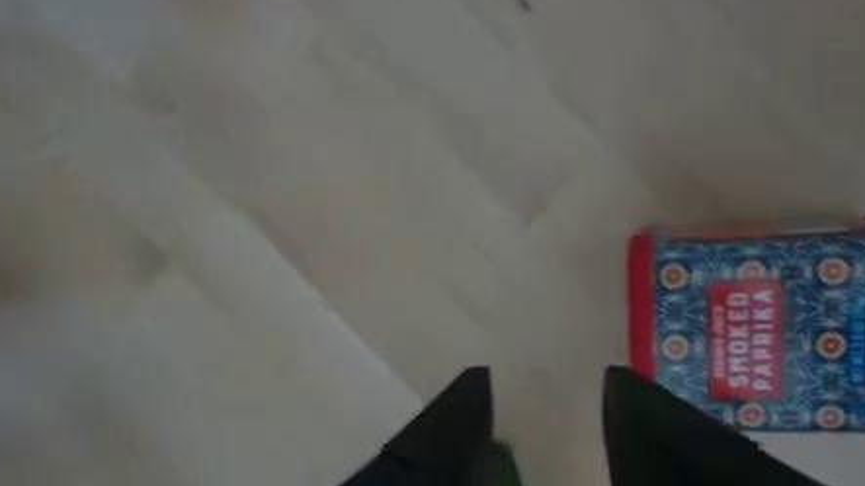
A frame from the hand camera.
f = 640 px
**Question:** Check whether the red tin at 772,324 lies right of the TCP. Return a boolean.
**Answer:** true

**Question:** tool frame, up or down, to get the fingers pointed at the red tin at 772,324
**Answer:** down

